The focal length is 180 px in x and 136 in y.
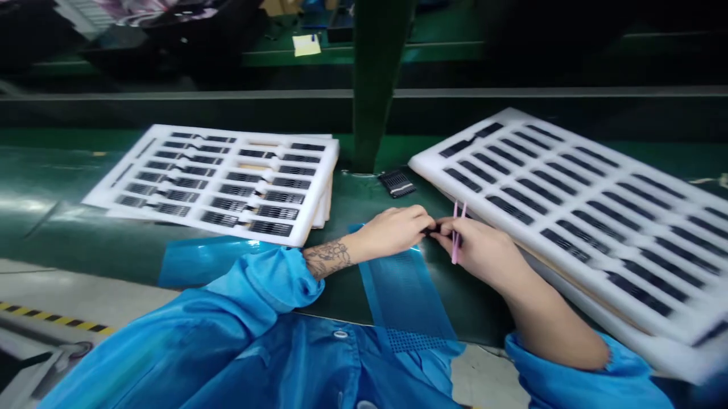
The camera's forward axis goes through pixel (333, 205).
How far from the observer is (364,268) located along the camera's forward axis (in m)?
0.308

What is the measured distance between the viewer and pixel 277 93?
1.973 feet

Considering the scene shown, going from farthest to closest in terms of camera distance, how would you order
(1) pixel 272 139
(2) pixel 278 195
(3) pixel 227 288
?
(1) pixel 272 139 > (2) pixel 278 195 > (3) pixel 227 288

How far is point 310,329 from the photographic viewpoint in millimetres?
259

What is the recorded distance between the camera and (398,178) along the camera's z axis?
0.350 metres

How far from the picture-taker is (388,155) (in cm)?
41.0

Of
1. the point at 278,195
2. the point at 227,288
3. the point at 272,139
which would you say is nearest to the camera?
the point at 227,288

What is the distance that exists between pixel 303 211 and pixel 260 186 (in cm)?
9.8

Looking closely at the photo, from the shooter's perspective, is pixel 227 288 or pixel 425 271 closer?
pixel 227 288

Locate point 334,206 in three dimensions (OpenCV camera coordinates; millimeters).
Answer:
(3, 4, 364)

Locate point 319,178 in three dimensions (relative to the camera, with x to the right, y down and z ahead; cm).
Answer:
(-2.3, -5.9, 29.5)

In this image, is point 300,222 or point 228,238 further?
point 228,238

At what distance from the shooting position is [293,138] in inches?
13.38

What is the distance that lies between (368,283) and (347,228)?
0.127 meters

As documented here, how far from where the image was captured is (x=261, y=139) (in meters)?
0.347

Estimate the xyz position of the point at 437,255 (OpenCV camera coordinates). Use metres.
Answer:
(0.188, 0.119, 0.321)

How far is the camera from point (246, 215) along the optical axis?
0.284 m

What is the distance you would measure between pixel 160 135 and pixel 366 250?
0.515 meters

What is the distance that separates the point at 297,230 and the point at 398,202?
0.693 ft

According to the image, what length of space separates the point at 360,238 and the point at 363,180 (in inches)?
7.05

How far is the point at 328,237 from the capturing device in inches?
13.31

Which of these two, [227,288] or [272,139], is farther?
[272,139]

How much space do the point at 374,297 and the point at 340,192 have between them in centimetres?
25.4
